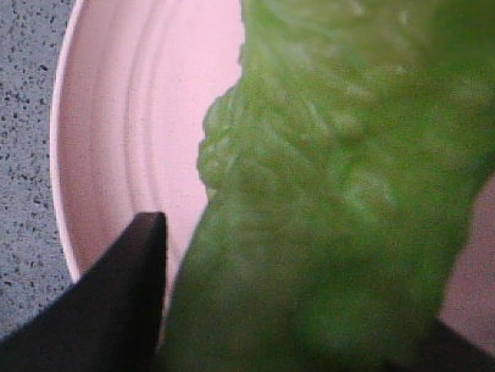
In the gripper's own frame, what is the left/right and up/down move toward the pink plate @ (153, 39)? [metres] Left by 0.026 metres; up by 0.020 metres
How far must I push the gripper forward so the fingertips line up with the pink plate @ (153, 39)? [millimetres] 94 millimetres
